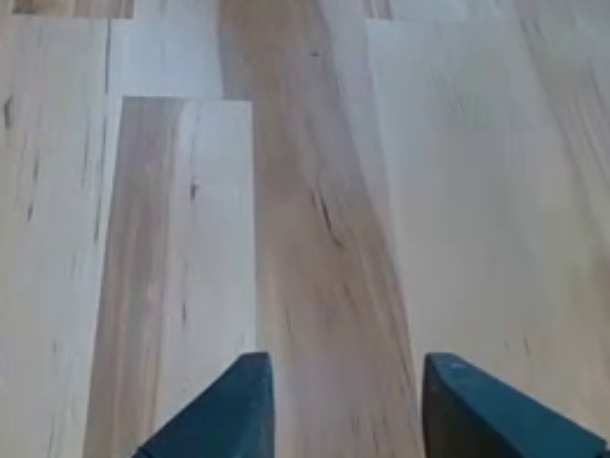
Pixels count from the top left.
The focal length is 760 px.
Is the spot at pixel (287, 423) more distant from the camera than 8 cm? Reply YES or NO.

YES

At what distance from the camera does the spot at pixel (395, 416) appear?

20.3 cm

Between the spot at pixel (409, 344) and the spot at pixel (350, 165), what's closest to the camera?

the spot at pixel (409, 344)

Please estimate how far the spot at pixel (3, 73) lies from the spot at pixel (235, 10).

8.9 cm

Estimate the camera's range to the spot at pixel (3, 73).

26.0 cm

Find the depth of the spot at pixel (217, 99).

26.5 cm

